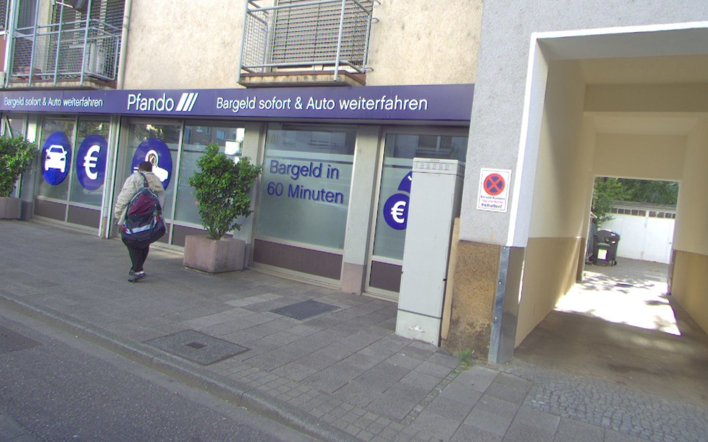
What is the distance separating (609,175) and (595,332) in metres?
8.13

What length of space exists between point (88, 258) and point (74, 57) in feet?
14.8

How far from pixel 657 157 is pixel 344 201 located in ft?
33.0

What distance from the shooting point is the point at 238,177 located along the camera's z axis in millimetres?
7418

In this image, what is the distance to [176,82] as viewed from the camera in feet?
29.6

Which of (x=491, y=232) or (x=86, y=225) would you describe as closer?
(x=491, y=232)

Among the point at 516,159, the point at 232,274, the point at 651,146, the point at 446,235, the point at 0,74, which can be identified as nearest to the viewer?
the point at 516,159

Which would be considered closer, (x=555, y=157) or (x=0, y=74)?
(x=555, y=157)

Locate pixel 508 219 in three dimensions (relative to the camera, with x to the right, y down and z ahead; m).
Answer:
(1.50, -0.02, 4.50)

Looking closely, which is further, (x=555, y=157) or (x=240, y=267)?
(x=240, y=267)

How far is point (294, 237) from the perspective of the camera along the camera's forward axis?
7.68 metres

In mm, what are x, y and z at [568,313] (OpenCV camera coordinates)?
(3577, 1489, 7710)

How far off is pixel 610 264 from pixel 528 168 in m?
18.7

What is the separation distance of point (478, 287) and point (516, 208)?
82cm

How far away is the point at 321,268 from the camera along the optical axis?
24.1 ft

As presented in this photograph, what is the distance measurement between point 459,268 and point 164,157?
6765mm

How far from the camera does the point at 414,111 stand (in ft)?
19.7

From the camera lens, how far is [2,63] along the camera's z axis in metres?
11.2

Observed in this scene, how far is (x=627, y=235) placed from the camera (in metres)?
26.0

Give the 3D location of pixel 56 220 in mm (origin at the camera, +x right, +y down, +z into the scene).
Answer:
(-6764, -10, 10952)

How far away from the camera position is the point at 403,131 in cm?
668

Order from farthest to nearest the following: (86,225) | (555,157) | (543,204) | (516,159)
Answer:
(86,225) → (555,157) → (543,204) → (516,159)

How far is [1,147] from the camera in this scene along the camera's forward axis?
10.9m
